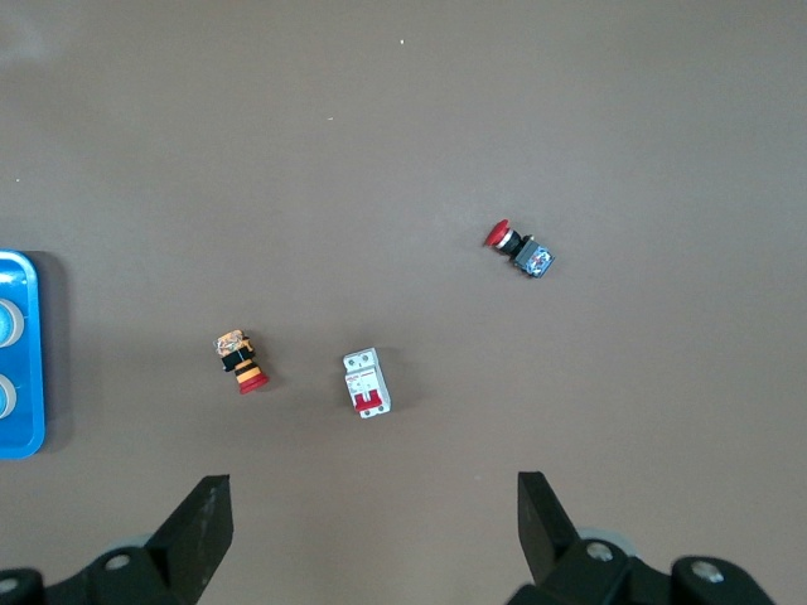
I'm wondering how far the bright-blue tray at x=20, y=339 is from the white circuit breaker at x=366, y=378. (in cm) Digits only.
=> 45.9
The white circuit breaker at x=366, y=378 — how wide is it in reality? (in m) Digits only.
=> 0.042
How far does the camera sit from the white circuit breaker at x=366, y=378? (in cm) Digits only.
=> 56.4
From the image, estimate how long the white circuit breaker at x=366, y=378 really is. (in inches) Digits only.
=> 3.0
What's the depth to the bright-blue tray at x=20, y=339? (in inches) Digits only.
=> 24.6
